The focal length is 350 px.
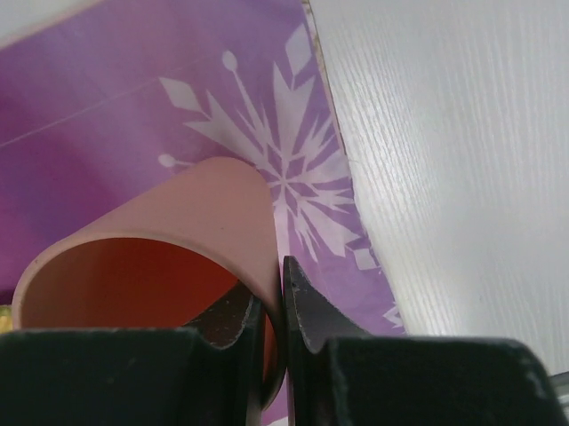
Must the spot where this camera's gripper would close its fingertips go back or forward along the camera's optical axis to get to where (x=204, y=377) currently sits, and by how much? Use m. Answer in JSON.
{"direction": "back", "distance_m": 0.117}

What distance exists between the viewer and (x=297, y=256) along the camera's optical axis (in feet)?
0.843

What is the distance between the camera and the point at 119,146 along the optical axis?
225mm

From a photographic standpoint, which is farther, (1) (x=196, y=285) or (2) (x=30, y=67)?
(2) (x=30, y=67)

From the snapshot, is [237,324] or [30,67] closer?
[237,324]

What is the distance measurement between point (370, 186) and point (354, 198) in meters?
0.013

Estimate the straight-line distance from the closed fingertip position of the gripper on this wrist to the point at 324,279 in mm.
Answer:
122

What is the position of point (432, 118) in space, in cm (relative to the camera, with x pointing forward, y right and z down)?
(22.4, 9.6, -6.3)

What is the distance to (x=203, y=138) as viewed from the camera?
223mm

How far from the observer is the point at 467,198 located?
246mm

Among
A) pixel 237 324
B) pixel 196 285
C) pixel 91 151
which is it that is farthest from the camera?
pixel 91 151

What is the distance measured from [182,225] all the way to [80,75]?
0.162 m

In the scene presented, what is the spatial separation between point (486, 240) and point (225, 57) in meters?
0.224

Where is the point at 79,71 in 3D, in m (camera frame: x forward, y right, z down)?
(0.207, -0.123, -0.087)

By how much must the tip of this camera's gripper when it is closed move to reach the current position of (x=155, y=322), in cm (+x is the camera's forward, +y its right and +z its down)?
(0.9, -5.5, 2.9)

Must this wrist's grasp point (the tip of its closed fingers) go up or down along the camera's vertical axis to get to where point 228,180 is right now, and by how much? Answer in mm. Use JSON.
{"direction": "up", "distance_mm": 38}

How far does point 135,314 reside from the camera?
0.154 metres

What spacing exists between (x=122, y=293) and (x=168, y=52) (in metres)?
0.140

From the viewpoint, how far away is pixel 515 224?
0.836ft

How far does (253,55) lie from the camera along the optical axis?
0.205 m

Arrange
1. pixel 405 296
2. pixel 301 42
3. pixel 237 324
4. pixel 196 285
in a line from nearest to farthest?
pixel 237 324 → pixel 196 285 → pixel 301 42 → pixel 405 296

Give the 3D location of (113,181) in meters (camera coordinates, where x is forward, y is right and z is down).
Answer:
(0.234, -0.115, -0.023)

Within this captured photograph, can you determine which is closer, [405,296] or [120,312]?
[120,312]

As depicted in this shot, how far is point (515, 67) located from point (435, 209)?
10.1 centimetres

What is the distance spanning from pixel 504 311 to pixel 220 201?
26.7 cm

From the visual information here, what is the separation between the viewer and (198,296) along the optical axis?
175 mm

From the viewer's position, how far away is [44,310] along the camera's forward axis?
115 mm
